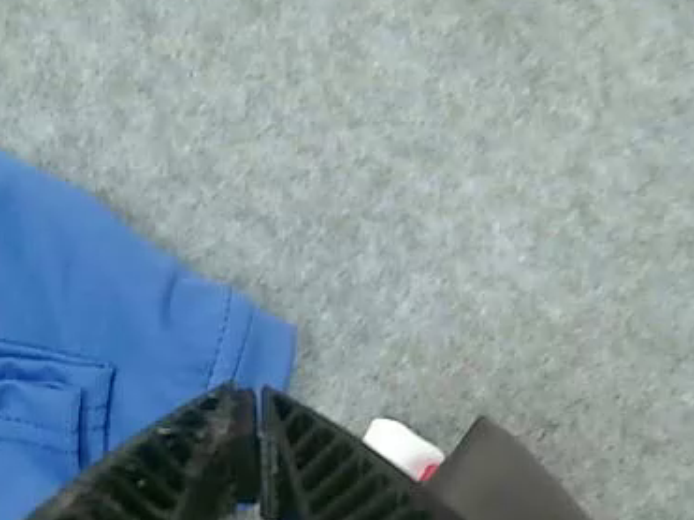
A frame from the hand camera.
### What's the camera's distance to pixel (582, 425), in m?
0.301 m

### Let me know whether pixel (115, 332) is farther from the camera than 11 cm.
Yes

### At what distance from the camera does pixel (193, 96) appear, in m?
0.263 m

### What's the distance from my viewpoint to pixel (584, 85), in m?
0.314 m

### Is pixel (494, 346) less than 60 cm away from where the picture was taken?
Yes

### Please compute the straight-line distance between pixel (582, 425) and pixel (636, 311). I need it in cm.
4.7 cm

